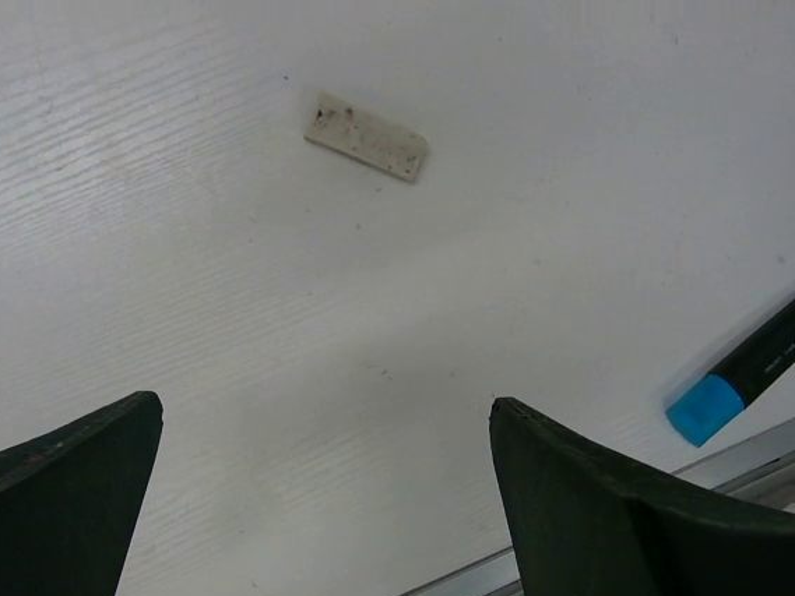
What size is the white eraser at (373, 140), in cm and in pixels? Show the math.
Actual size ≈ 5.2 cm
Edges: (314, 116), (422, 160)
Apparent size = √((422 - 314)² + (160 - 116)²) = 117 px
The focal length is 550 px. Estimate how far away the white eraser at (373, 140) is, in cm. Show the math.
Distance = focal length × actual size / apparent size = 550 × 5.2 / 117 = 24.4 cm
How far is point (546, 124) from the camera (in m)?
0.264
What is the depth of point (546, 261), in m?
0.276
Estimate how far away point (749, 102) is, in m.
0.275
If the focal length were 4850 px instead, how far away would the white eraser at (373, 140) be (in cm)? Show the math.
Distance = focal length × actual size / apparent size = 4850 × 5.2 / 117 = 215.6 cm
